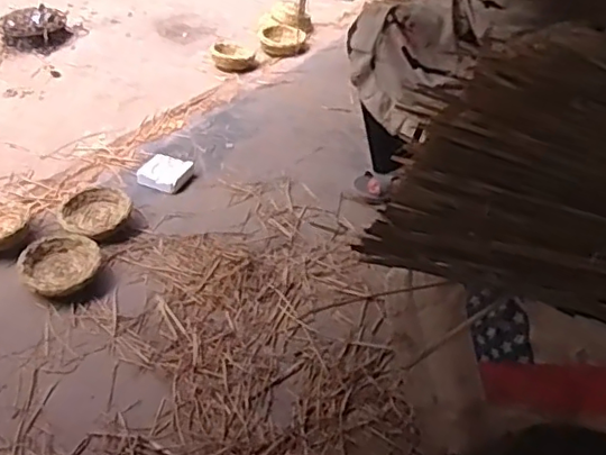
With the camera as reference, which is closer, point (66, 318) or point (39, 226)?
point (66, 318)

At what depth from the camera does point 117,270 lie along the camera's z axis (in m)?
1.490

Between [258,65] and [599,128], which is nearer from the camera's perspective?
[599,128]

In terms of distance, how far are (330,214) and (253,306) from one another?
1.352 ft

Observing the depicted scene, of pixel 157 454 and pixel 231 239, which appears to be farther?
pixel 231 239

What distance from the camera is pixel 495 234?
0.703 metres

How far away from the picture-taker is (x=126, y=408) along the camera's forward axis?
117.8 cm

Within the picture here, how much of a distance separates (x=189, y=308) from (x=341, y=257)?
38.9cm

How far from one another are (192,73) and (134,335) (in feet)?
4.466

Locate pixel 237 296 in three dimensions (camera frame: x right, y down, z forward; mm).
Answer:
(-152, 155, 1443)

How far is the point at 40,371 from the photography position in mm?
1238

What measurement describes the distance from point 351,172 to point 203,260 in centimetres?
54.0

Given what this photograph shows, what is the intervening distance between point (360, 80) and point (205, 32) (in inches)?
50.87

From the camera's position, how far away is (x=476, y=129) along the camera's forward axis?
2.706 feet

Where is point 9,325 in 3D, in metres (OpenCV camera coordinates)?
(-0.654, 0.217, 1.333)

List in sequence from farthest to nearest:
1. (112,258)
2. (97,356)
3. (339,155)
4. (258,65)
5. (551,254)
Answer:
1. (258,65)
2. (339,155)
3. (112,258)
4. (97,356)
5. (551,254)

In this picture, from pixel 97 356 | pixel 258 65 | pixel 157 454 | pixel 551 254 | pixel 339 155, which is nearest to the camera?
pixel 551 254

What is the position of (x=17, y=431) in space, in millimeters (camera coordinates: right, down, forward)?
(-533, 383, 1109)

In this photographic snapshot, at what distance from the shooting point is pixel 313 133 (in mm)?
2064

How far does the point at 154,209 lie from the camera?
1.717 m

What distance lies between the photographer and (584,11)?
144.3 centimetres

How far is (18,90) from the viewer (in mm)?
2329

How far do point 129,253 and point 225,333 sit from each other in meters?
0.370
